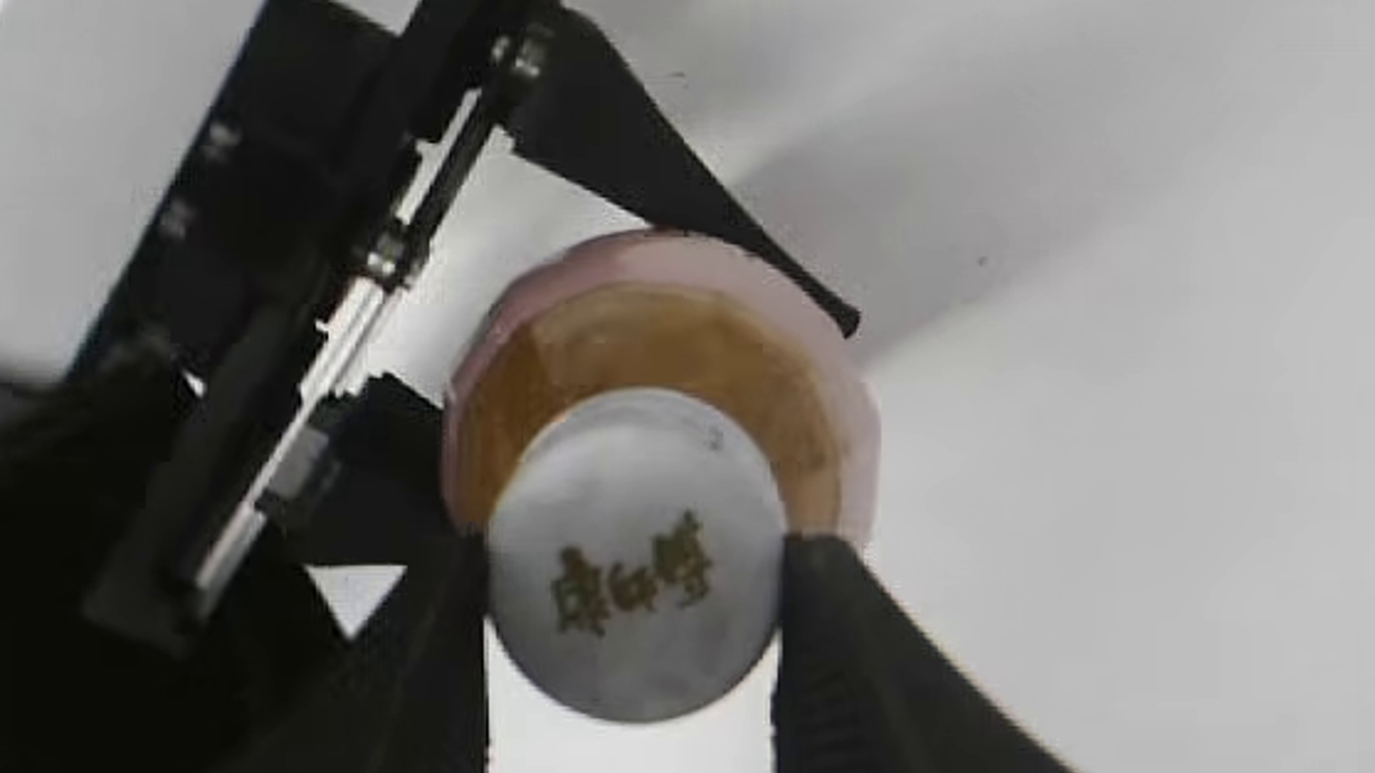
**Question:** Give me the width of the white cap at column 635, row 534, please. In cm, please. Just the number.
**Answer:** 2.7

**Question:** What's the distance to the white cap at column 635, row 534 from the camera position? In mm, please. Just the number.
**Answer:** 109

